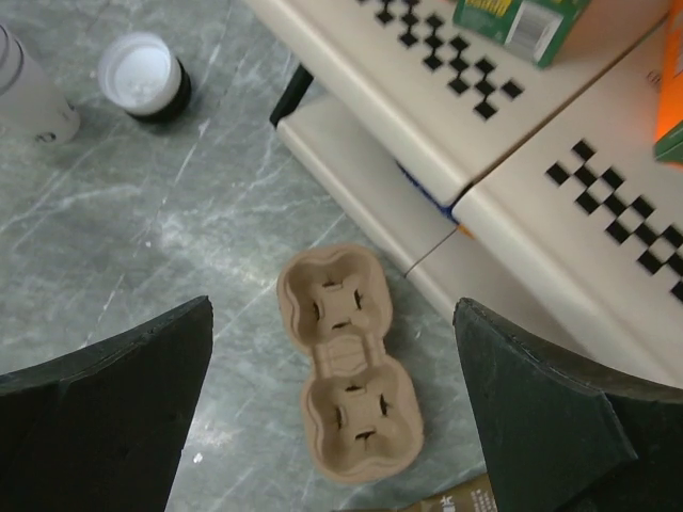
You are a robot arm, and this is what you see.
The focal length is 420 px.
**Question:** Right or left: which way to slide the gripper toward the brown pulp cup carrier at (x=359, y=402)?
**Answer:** It's right for the brown pulp cup carrier at (x=359, y=402).

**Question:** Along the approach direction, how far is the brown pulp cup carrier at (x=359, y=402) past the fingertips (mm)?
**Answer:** 71 mm.

